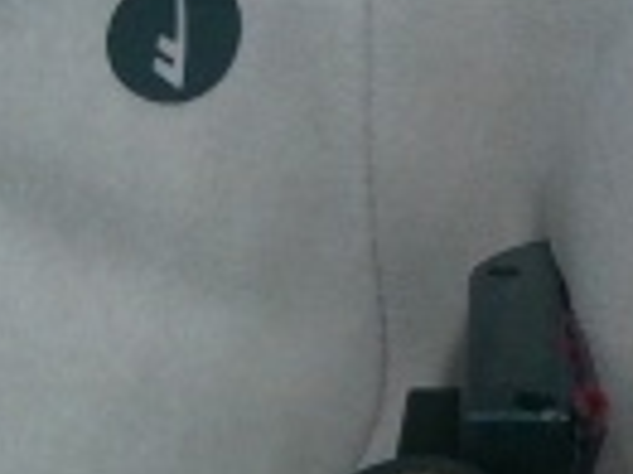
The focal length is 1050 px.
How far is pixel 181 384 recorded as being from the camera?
0.142 metres

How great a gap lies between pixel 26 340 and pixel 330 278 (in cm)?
4.0

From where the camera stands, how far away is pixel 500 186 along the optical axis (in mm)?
126

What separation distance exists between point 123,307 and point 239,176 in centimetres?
2.3

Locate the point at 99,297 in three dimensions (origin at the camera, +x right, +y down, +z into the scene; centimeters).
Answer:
(-2.8, 0.8, 14.6)

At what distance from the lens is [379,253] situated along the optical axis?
0.449 feet

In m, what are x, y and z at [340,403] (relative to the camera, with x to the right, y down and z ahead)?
(0.004, 0.022, 0.139)

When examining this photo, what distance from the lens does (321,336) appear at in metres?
0.141

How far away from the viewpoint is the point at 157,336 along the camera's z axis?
14.4 centimetres

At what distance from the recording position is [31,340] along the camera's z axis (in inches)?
5.70

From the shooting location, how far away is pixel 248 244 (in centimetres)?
14.4

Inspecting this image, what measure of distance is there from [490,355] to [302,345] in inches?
2.28

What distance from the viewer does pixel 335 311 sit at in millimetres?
140

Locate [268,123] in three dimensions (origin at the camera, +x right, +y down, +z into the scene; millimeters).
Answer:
(-6, -15, 144)

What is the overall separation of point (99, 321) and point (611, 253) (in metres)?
0.076

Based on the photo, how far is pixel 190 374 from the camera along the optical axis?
142 millimetres

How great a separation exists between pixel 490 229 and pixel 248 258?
0.034 metres

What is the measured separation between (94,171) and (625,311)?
0.271 ft
